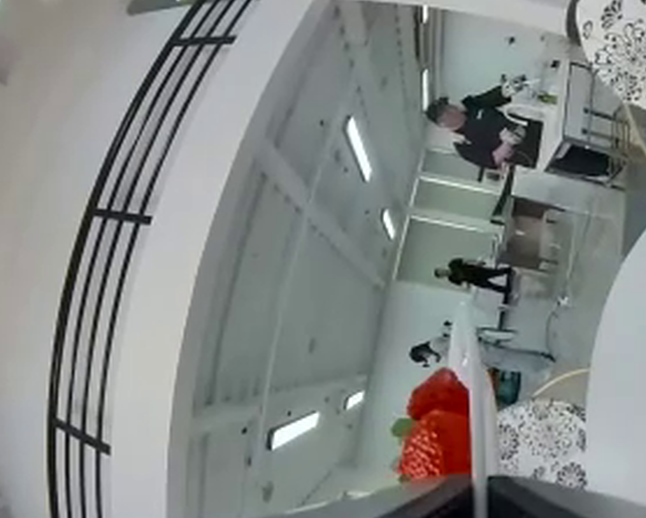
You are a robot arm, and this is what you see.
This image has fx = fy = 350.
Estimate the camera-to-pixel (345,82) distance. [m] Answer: About 3.72 m
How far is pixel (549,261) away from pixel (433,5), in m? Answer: About 2.77 m
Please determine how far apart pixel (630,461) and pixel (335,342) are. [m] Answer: About 4.06 m
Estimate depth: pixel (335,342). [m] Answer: About 4.27 m
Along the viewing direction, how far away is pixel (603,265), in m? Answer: About 2.09 m
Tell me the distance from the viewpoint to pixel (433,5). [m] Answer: About 2.37 m
